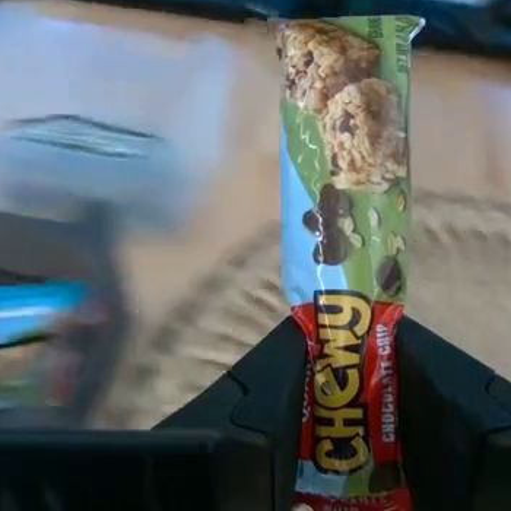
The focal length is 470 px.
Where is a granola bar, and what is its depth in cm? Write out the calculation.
Pixel: (343, 175)
Edge pixels: (282, 263), (405, 263)
Span in the image = 405 − 282 = 123 px
Actual span ≈ 2.5 cm
Depth = focal length × actual span ÷ span in the image = 470 × 2.5 ÷ 123 = 9.6 cm
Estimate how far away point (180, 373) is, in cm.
25.8
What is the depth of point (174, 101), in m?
0.412
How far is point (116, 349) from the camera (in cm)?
26.7
